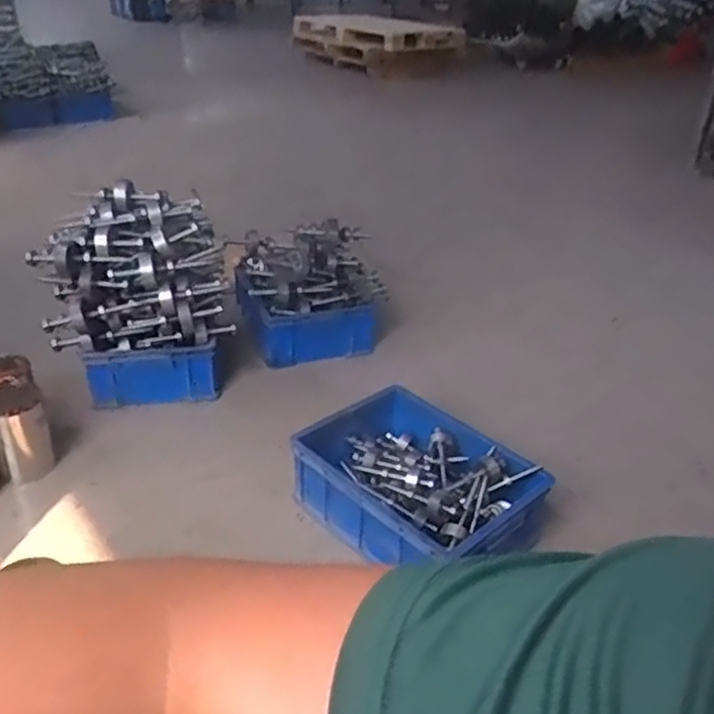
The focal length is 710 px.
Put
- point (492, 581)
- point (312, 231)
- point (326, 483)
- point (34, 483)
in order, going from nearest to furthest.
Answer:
1. point (492, 581)
2. point (326, 483)
3. point (34, 483)
4. point (312, 231)

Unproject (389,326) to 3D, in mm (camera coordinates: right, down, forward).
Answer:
(89, -84, 1976)

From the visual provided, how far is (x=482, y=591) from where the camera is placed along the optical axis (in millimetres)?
251

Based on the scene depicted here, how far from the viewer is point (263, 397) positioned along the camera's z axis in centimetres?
168.1

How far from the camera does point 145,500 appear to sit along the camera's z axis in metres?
1.452

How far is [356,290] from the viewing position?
1.819 m

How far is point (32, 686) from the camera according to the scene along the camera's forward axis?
0.220m

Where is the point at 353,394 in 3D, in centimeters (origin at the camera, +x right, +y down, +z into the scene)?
(-0.9, 9.3, 178.7)

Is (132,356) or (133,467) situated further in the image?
(132,356)

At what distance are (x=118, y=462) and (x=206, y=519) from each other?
214mm

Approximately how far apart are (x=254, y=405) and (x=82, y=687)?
56.41 inches

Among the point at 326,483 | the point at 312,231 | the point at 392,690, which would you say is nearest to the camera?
the point at 392,690

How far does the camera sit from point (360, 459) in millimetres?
1340

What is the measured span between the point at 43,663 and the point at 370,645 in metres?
0.104

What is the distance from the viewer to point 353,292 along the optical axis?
1820 mm

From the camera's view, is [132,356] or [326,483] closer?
[326,483]

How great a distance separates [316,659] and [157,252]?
4.429 feet

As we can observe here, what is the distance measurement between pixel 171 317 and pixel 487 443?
0.722 meters

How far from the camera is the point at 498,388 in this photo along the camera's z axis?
196.0 cm

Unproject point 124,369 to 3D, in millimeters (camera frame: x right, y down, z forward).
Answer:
(-523, 28, 1593)

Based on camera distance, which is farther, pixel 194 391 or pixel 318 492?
pixel 194 391

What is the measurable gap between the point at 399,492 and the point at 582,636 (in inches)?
40.70

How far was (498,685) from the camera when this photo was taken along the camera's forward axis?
0.707 feet
